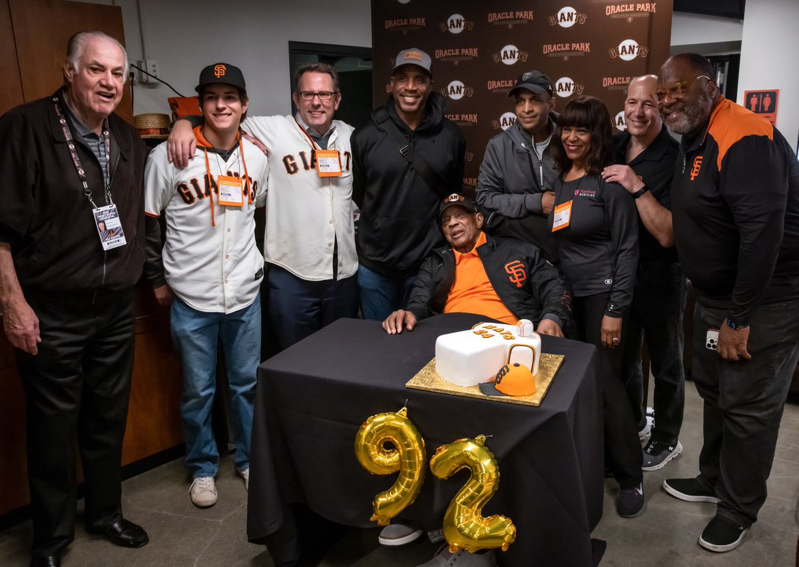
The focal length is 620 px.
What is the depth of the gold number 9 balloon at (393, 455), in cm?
161.5
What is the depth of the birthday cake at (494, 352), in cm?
162.5
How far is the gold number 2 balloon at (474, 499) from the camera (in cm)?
153.1
